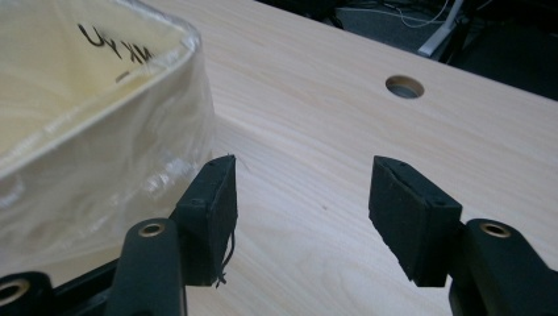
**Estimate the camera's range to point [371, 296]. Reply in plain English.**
The distance between the lens and point [371, 296] is 8.4 in.

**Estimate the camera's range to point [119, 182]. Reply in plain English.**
The distance between the lens and point [119, 182] is 5.7 in.

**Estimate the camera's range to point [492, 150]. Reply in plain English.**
The distance between the lens and point [492, 150] is 12.0 in.

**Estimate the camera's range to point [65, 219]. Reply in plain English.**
The distance between the lens and point [65, 219] is 5.0 in.

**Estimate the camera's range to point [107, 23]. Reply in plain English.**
The distance between the lens and point [107, 23] is 8.3 in.

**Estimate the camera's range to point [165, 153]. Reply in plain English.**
The distance between the lens and point [165, 153] is 6.5 in.

